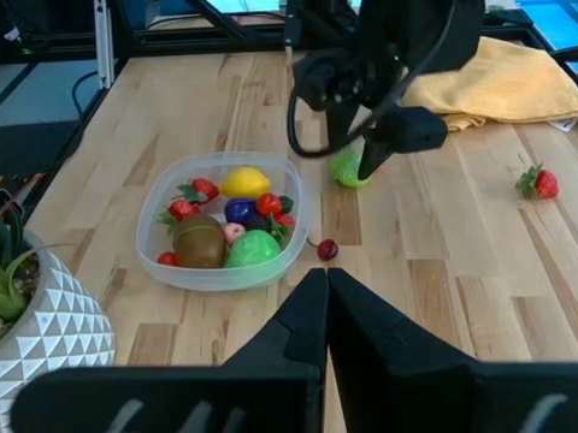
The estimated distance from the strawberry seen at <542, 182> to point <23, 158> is 66.0 cm.
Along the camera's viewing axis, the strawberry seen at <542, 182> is 42.4 cm out.
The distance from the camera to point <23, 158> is 54.2 cm.
